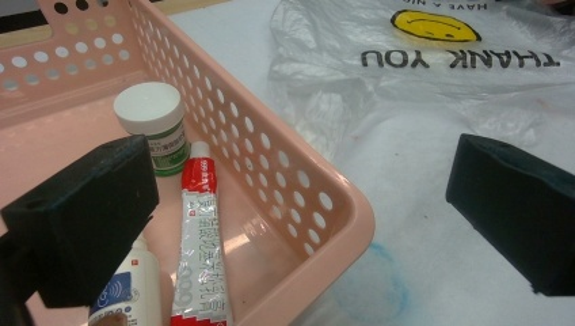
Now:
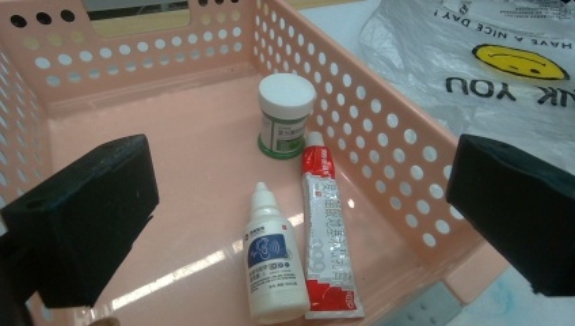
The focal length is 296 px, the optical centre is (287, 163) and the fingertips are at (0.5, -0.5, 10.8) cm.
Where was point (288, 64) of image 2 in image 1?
[167, 70]
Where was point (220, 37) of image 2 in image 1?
[98, 46]
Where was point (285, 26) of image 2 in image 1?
[153, 29]
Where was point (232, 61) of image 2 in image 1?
[123, 71]
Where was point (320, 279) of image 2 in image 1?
[186, 313]
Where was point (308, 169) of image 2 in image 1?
[186, 185]
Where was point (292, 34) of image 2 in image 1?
[160, 37]
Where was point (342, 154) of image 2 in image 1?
[228, 162]
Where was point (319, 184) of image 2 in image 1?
[194, 201]
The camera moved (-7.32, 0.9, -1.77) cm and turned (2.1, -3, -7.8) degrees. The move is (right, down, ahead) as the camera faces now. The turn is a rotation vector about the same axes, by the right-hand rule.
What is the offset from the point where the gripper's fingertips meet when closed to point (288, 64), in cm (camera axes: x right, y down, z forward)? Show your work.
Same point in image 1: (167, 70)
Lens distortion: small
Corrected for the turn = (167, 70) rotated by (-2.1, 3, 7.8) degrees = (198, 69)
Disparity in x = 198 - 288 = -90 px
Pixels from centre = 198 - 287 = -89 px
Depth = (focal length · move right - pixels from centre · move ahead) / disparity = (296 · (-7.32) - (-89) · (-1.77)) / (-90) = (-2166.72 - 157.53) / (-90) = -2324.25 / (-90) = 25.8 cm
Right of the camera = (x - centre x) · depth / focal length = (288 - 287) · 25.8 / 296 = 0.1 cm
Down from the camera = (y - centre y) · depth / focal length = (64 - 163) · 25.8 / 296 = -8.6 cm
Offset = (right, down, depth) - fingertips = (0.1, -8.6, 25.8) - (0.5, -0.5, 10.8) = (-0.4, -8.1, 15.0) cm
If I closed now, would that point be between the fingertips? no
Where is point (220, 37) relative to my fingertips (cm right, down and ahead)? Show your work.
Same point in image 1: (98, 46)
Lens distortion: small
Corrected for the turn = (98, 46) rotated by (-2.1, 3, 7.8) degrees = (138, 39)
Disparity in x = 138 - 220 = -82 px
Pixels from centre = 138 - 287 = -149 px
Depth = (focal length · move right - pixels from centre · move ahead) / disparity = (296 · (-7.32) - (-149) · (-1.77)) / (-82) = (-2166.72 - 263.73) / (-82) = -2430.45 / (-82) = 29.6 cm
Right of the camera = (x - centre x) · depth / focal length = (220 - 287) · 29.6 / 296 = -6.7 cm
Down from the camera = (y - centre y) · depth / focal length = (37 - 163) · 29.6 / 296 = -12.6 cm
Offset = (right, down, depth) - fingertips = (-6.7, -12.6, 29.6) - (0.5, -0.5, 10.8) = (-7.2, -12.1, 18.8) cm
If I closed now, would that point be between the fingertips? no
